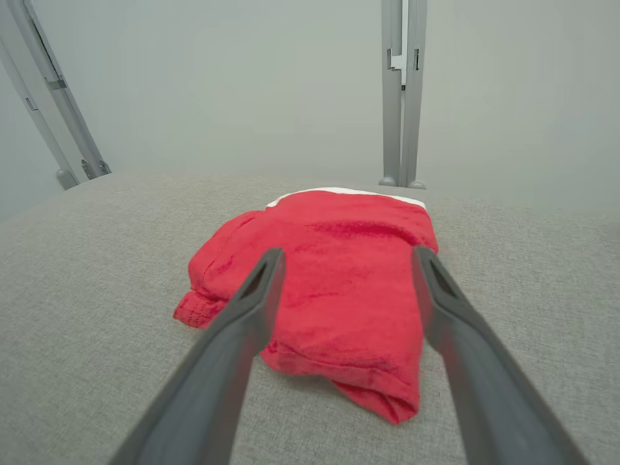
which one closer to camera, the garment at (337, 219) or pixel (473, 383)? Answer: pixel (473, 383)
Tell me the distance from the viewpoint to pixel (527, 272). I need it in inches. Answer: 9.7 inches
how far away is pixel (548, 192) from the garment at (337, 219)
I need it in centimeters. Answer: 57.0 centimeters
